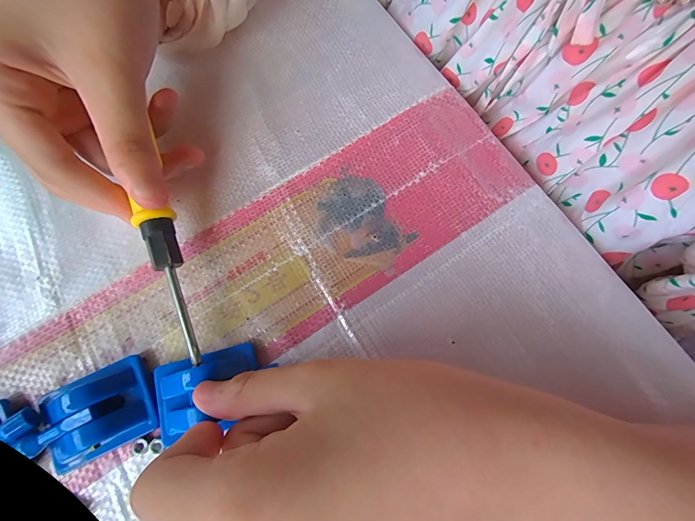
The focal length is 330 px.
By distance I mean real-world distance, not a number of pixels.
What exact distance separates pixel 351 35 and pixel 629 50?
13.8 centimetres

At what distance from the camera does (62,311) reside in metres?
0.159

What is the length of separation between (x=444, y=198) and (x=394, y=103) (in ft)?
0.203

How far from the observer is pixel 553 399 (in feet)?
0.353

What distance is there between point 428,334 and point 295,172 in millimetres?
107

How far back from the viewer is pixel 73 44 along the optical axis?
0.122 metres

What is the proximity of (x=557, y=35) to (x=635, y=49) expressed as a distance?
3.1 centimetres

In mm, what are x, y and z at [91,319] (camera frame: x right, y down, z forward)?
(-122, 28, 159)

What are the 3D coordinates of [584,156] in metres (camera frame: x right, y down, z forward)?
(0.119, -0.052, 0.168)

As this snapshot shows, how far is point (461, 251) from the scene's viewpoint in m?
0.170

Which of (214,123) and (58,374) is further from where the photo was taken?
(214,123)

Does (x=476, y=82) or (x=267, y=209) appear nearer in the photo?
(x=267, y=209)

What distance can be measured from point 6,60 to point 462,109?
0.651ft

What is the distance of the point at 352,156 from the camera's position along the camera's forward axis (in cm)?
18.0

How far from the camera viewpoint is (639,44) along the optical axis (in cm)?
14.0

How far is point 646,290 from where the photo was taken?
19.4 cm

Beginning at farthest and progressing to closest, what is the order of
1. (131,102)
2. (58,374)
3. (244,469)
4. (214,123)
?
(214,123)
(58,374)
(131,102)
(244,469)

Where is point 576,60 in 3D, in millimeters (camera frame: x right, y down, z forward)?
(107, -93, 156)

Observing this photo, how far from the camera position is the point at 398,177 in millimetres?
178

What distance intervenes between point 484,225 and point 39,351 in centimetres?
22.1

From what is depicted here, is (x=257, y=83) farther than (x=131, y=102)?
Yes

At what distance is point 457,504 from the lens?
0.091 m

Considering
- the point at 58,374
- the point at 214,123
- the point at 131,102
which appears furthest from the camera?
the point at 214,123
